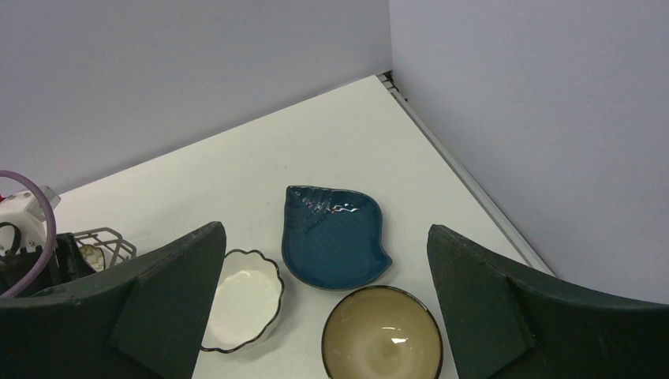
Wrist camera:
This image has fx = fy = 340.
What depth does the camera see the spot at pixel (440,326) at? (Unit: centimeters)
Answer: 42.3 centimeters
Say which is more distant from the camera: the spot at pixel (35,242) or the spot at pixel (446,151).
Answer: the spot at pixel (446,151)
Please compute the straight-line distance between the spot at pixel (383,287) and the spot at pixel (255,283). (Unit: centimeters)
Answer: 20.2 centimeters
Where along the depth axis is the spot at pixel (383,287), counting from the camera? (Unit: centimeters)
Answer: 40.3 centimeters
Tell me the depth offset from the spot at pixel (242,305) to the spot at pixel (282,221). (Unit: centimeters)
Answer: 8.5 centimeters
